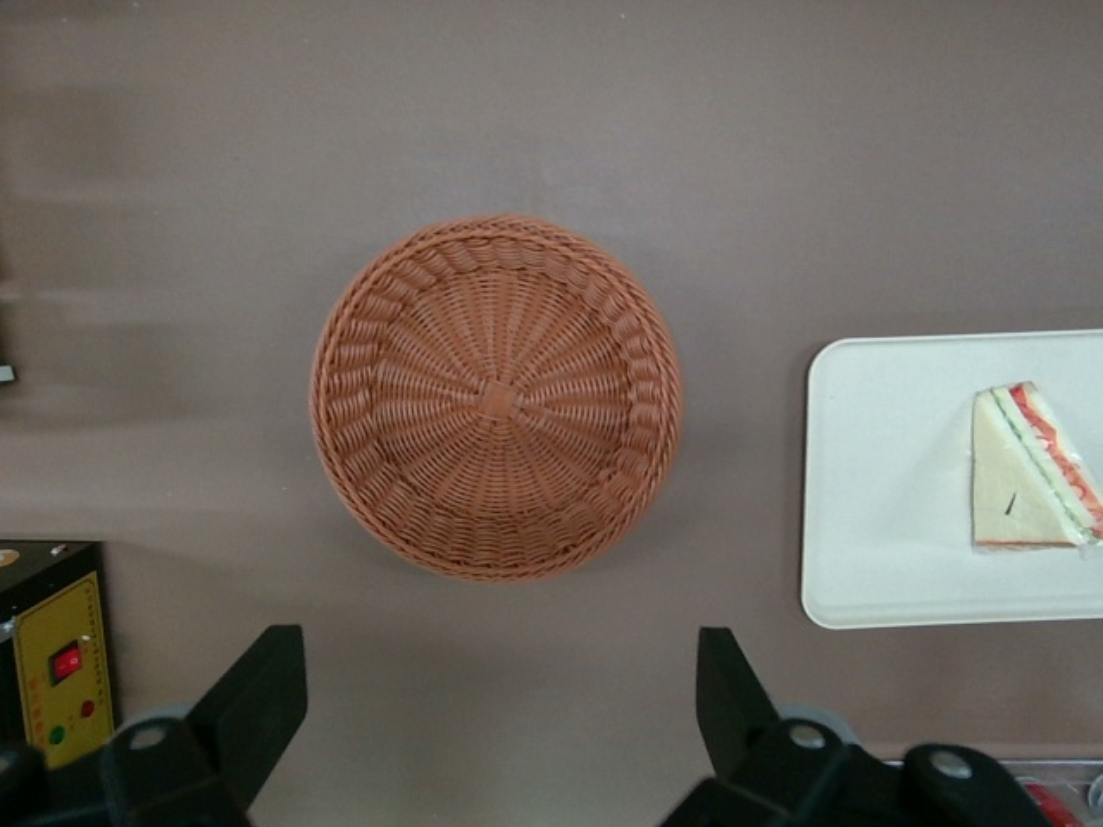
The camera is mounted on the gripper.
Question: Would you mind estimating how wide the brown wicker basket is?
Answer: Somewhere near 0.287 meters.

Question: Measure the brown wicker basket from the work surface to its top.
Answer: It's 0.060 meters tall.

